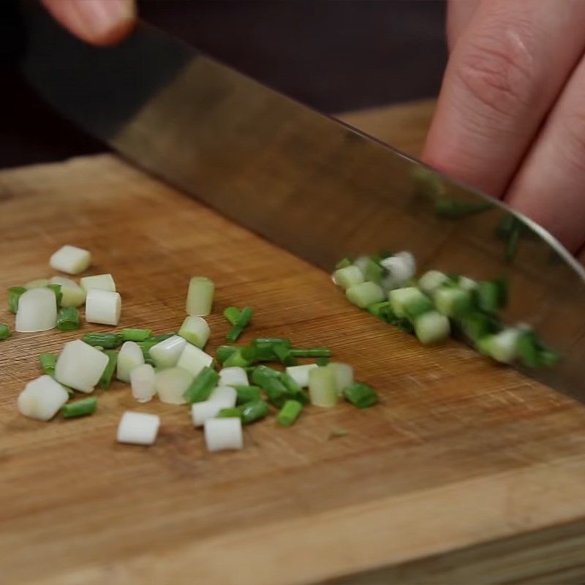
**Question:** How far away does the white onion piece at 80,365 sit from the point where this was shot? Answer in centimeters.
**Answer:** The camera is 31.3 cm from the white onion piece at 80,365.

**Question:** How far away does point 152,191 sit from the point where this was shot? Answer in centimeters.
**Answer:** The camera is 39.4 cm from point 152,191.

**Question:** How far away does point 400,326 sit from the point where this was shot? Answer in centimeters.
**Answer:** The camera is 33.7 cm from point 400,326.

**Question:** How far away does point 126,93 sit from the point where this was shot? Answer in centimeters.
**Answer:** The camera is 40.6 cm from point 126,93.

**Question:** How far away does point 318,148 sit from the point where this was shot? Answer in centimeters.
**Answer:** The camera is 35.8 cm from point 318,148.

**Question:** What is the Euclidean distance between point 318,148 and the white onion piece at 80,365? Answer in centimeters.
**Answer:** Close to 8.8 cm.

